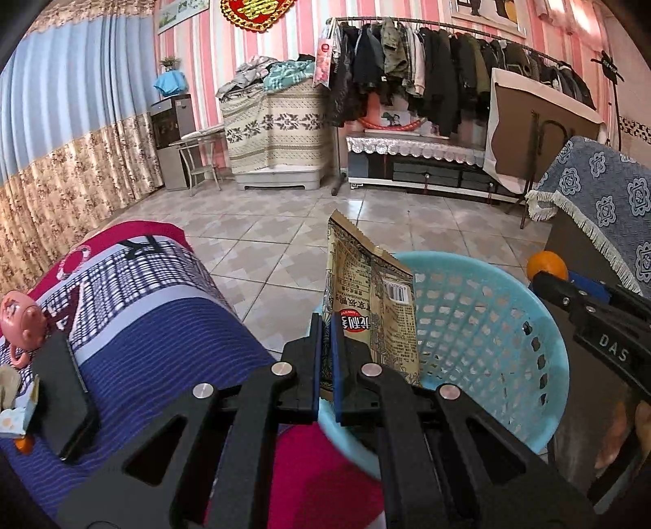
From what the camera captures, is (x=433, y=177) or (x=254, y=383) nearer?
(x=254, y=383)

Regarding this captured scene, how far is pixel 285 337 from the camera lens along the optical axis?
2.566 feet

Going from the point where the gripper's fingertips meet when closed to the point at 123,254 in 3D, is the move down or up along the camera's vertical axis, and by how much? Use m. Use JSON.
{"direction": "up", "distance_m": 0.041}

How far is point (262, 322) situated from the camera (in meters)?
0.83

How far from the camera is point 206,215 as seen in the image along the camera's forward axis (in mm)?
1617

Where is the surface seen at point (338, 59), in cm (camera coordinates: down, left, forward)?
(-124.2, -8.4, 120.3)

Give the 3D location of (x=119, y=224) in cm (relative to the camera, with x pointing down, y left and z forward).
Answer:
(-6.3, 37.7, 34.3)

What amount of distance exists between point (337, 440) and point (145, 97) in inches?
122.59

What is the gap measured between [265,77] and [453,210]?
1591 mm

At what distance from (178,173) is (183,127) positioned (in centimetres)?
48.5

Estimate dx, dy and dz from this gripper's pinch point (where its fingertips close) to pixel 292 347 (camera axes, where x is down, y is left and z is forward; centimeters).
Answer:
(-0.1, 1.2, -3.9)

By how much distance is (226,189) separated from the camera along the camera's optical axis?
203.3 cm

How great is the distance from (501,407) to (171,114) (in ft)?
9.38

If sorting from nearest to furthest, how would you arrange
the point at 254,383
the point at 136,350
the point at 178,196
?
the point at 254,383 → the point at 136,350 → the point at 178,196

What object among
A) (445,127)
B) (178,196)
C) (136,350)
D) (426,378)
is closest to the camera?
(136,350)

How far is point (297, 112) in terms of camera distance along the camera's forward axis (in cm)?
150.3

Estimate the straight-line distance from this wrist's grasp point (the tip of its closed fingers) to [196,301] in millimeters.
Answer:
163

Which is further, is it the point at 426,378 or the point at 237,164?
the point at 237,164

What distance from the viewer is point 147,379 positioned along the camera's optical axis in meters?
0.14

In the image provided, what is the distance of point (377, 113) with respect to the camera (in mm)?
1747

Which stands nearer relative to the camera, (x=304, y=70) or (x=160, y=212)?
(x=304, y=70)

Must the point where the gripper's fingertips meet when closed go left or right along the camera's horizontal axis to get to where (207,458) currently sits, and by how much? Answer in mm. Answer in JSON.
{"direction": "left", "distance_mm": 30}

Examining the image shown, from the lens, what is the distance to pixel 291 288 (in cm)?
97.6

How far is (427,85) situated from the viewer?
1169 mm

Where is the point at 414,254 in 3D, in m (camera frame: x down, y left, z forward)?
(-0.005, -0.099, 0.267)

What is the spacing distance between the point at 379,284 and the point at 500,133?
1546 millimetres

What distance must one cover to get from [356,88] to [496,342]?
1.62 m
